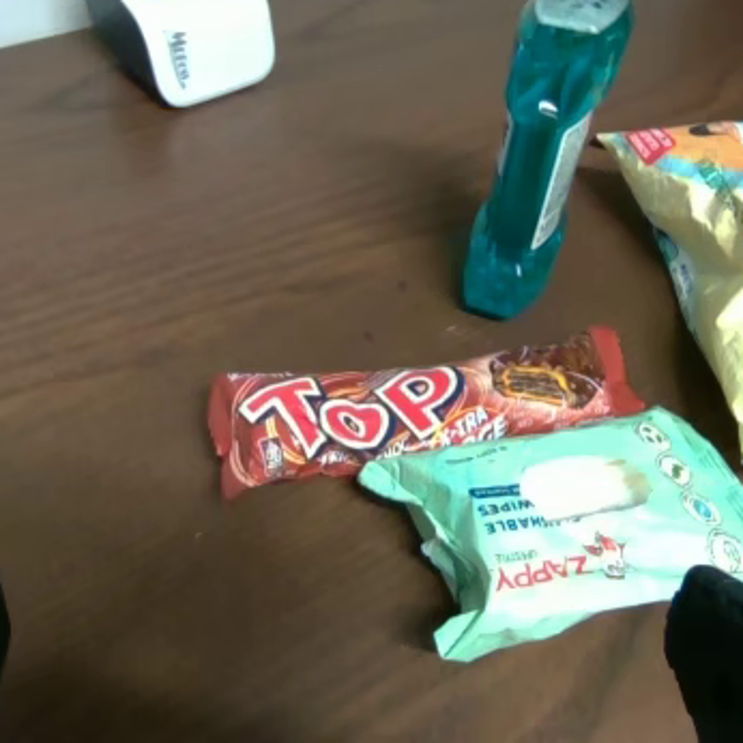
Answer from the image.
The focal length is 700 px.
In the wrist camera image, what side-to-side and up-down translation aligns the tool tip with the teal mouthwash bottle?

8.3 cm right; 7.3 cm up.

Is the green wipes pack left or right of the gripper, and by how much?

7.5 cm right.

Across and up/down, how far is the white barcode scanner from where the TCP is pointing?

8.9 cm left; 7.1 cm up.

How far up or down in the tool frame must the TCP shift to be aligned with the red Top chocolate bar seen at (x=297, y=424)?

6.2 cm down.

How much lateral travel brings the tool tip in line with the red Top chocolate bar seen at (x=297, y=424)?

1.2 cm left.

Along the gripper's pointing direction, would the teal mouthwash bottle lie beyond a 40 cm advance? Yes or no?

No.

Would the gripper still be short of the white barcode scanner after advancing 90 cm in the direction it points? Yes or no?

No.

